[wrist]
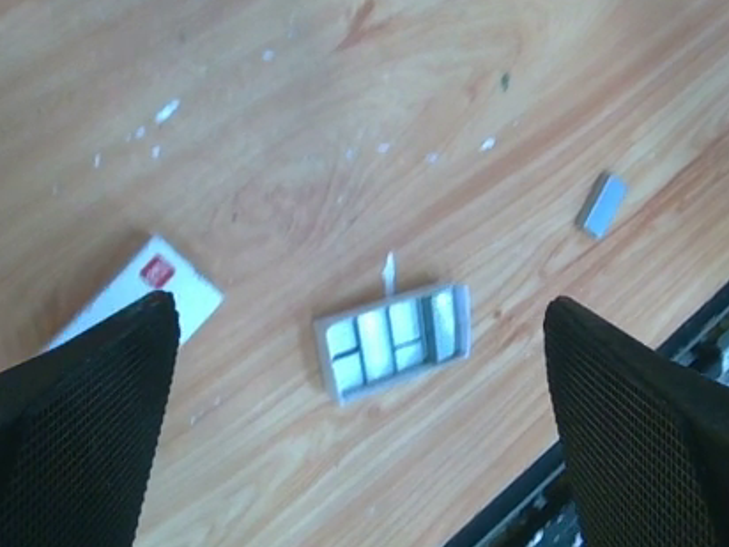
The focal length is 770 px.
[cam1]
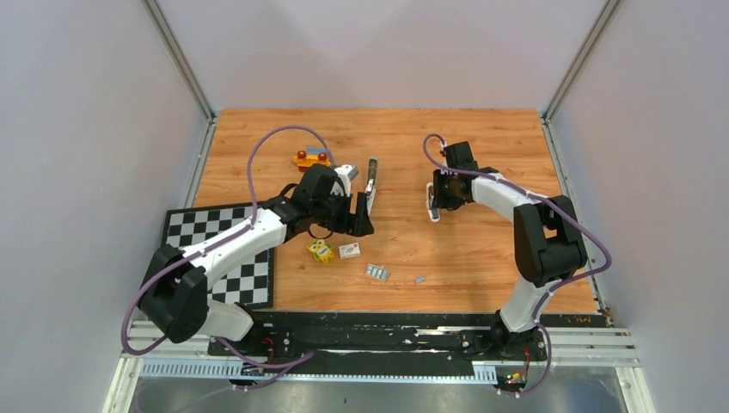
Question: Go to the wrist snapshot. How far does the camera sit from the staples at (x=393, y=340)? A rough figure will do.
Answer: 286 mm

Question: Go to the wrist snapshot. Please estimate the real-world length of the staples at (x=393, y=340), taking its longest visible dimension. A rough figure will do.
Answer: 60 mm

